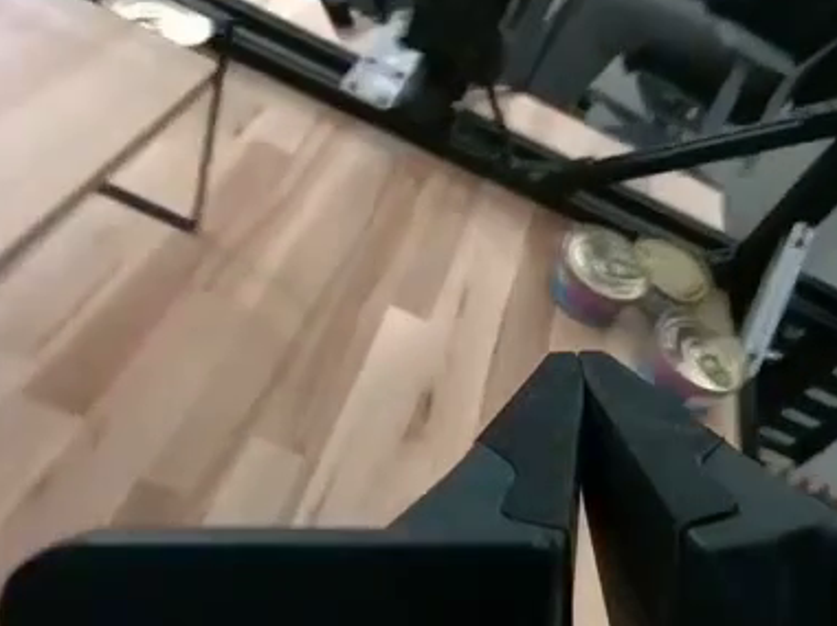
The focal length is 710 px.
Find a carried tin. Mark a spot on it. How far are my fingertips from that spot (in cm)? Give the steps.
Where the fingertips would meet: pixel (584, 387), depth ≈ 11.0 cm
Carried tin: pixel (598, 277), depth ≈ 61.2 cm
Forward = object depth - fingertip depth = 61.2 - 11.0 = 50.2 cm
Right of the fingertips ≈ 5.9 cm
Down from the fingertips ≈ -0.6 cm
Distance = √(forward² + right² + down²) = √(50.2² + 5.9² + (-0.6)²) = 50.5 cm
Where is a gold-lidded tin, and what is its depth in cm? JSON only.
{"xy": [154, 5], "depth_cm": 64.1}
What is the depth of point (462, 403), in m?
0.518
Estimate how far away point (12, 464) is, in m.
0.373
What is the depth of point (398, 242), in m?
0.599
